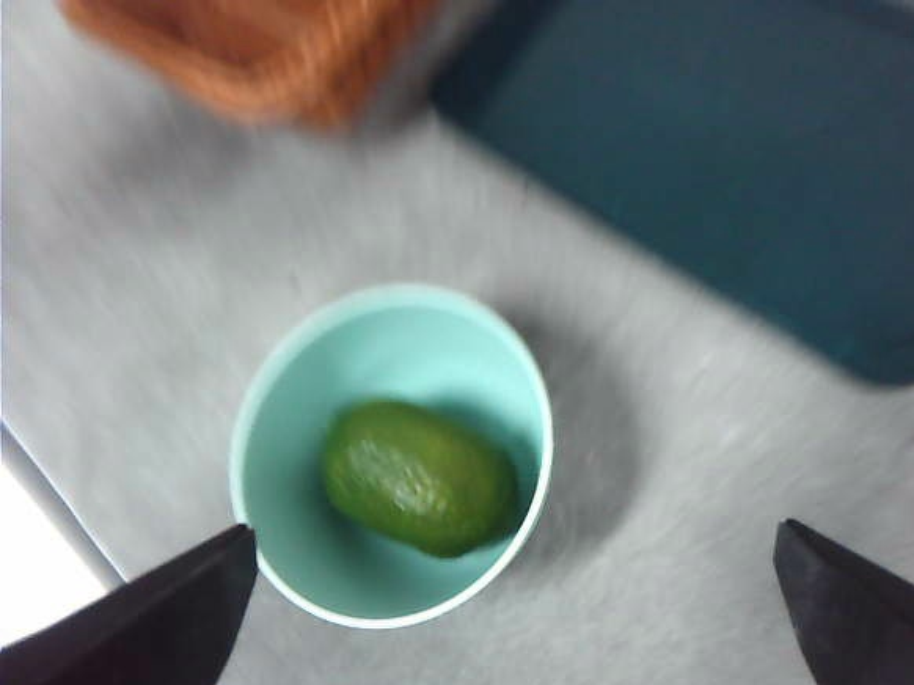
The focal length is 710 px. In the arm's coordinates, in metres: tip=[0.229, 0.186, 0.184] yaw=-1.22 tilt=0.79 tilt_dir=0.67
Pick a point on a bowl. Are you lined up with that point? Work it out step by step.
Bowl: pixel (259, 409)
Where the gripper would land if lowered straight down: (642, 601)
Gap right in the image ≈ -0.128 m
Gap up in the image ≈ 0.065 m
Image right, in the arm's axes = (cos(yaw), sin(yaw)) = (cos(-1.22), sin(-1.22)) = (0.344, -0.939)
Image up, in the arm's axes = (-sin(yaw), cos(yaw)) = (0.939, 0.344)
Move = gap right × image right + gap up × image up = -0.128 × (0.344, -0.939) + 0.065 × (0.939, 0.344) = (0.017, 0.143) m
Goal = tip + move = (0.229, 0.186) + (0.017, 0.143) = (0.246, 0.329) m
Length of the move = √(0.017² + 0.143²) = 0.144 m
Lined up (within 0.02 m)? 0.144 ≥ 0.02, so no
